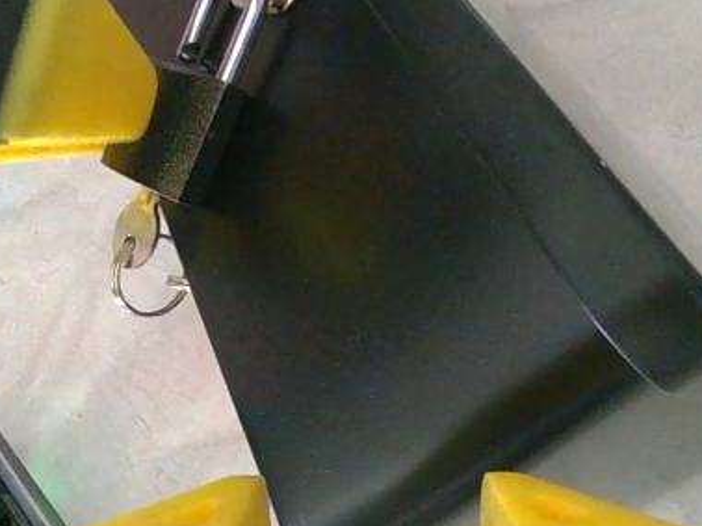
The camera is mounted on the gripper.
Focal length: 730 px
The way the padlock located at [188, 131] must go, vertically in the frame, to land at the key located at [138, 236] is down.
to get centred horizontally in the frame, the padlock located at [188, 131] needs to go right.
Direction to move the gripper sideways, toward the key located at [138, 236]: left.
